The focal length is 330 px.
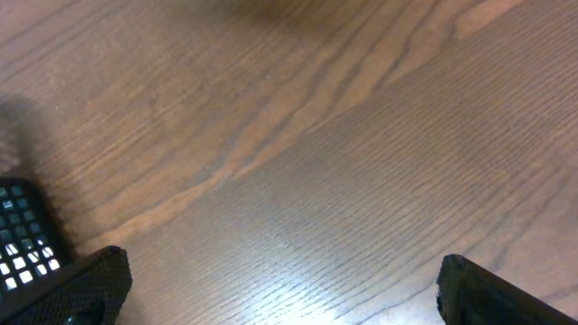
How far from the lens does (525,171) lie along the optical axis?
0.900 ft

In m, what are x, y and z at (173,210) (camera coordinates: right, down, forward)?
(-0.105, 0.044, 0.300)

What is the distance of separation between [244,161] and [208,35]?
0.384ft

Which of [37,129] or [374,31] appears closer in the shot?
[374,31]

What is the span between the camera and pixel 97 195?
305 millimetres

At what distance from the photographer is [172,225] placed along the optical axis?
11.82 inches

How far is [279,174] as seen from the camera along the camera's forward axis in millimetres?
290

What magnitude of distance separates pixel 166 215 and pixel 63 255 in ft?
0.338

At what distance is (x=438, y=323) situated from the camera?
286 mm

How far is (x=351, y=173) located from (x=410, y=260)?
8.9cm

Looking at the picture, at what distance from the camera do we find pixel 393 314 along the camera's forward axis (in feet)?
0.946

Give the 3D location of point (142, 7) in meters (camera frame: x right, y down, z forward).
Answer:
(-0.134, -0.141, 0.294)

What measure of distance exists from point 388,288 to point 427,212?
74 millimetres

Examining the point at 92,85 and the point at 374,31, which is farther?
the point at 92,85

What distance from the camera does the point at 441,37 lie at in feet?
0.901

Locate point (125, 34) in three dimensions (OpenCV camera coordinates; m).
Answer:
(-0.150, -0.118, 0.296)

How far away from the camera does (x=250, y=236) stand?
0.968ft

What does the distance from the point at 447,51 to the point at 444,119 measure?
2.24 inches

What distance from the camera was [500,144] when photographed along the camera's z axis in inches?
10.83

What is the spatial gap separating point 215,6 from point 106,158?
6.74 inches
